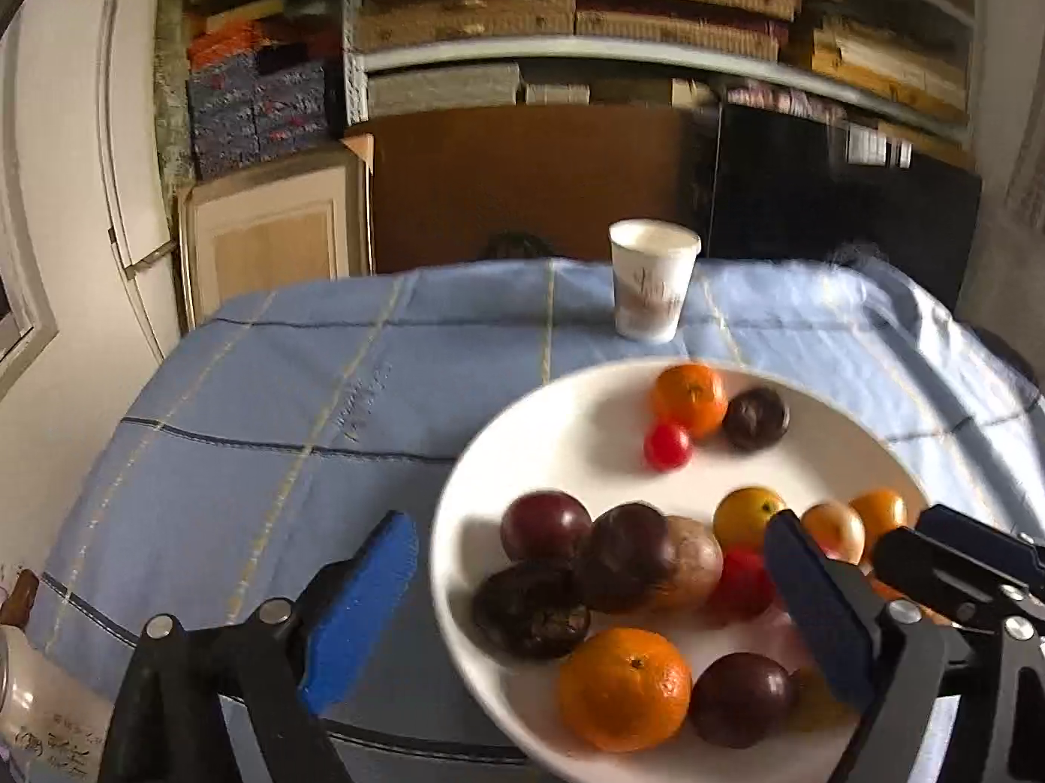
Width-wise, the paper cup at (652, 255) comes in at six centimetres.
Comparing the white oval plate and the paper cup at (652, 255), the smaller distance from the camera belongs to the white oval plate.
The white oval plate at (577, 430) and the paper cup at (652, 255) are fifteen centimetres apart.
